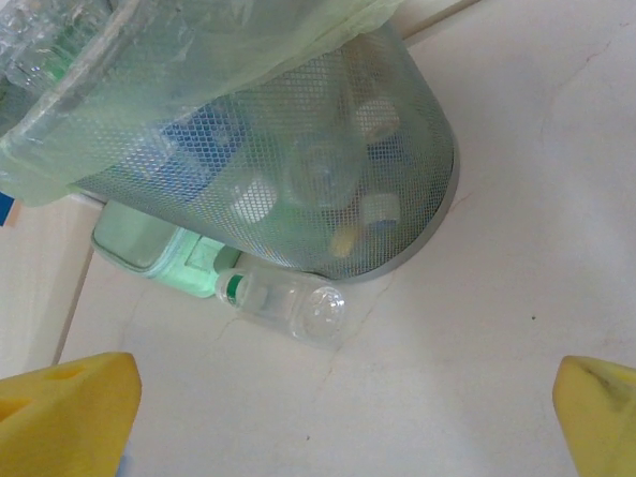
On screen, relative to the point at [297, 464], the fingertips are higher.
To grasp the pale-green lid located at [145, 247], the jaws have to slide left.
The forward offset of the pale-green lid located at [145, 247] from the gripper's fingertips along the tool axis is 0.34 meters.
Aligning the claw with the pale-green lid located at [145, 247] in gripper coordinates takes 0.23 meters left and 0.16 meters down.
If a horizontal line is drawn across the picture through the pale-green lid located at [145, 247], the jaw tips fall below it.
